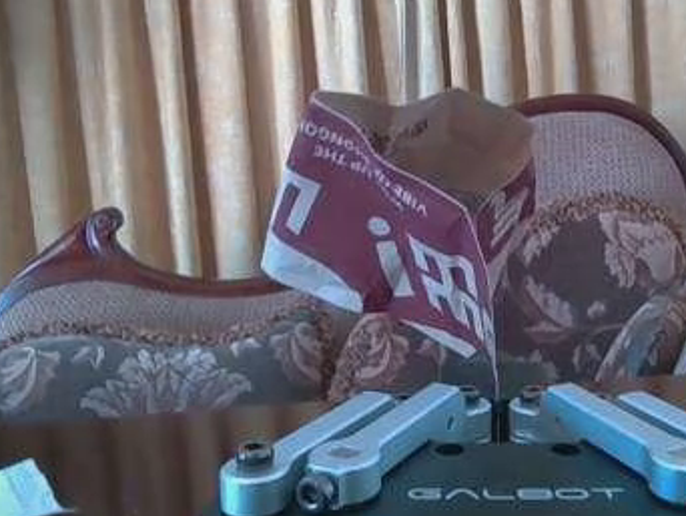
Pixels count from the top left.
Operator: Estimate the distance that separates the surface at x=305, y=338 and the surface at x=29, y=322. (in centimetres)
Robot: ~63 cm
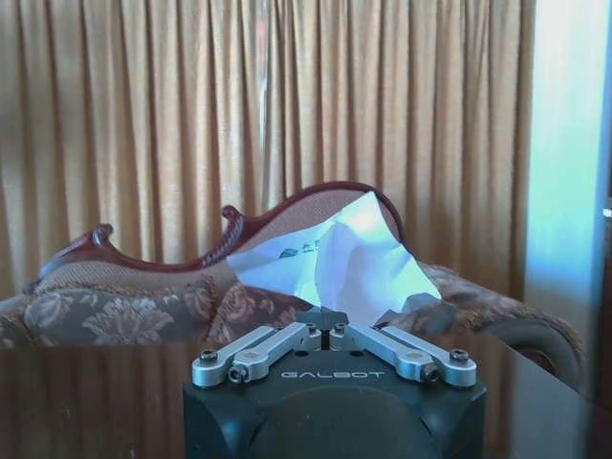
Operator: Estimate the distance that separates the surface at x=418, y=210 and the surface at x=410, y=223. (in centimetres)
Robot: ~9 cm
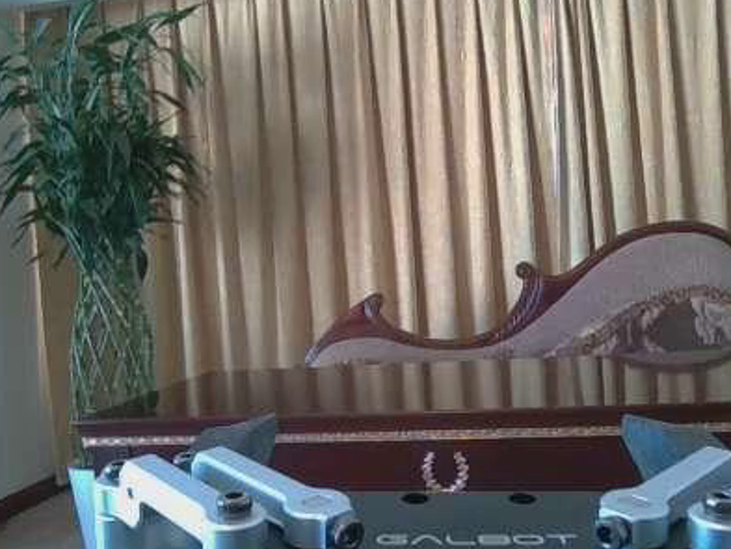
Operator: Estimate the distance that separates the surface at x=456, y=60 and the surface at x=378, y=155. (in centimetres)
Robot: ~54 cm
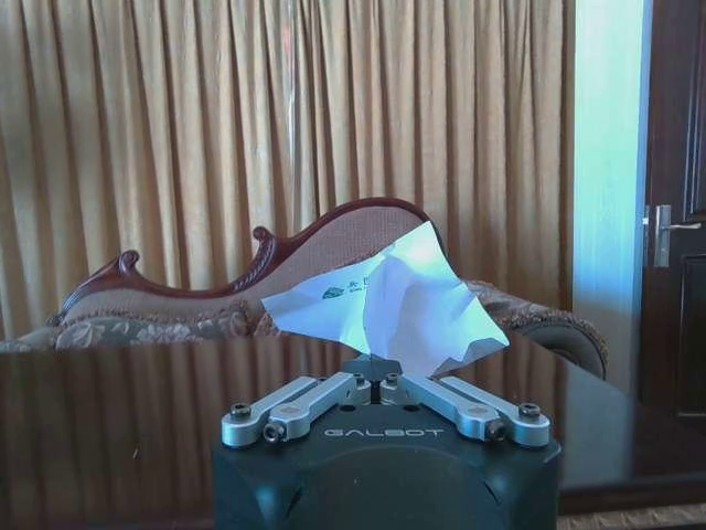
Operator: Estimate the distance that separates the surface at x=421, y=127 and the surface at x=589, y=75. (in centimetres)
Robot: ~85 cm
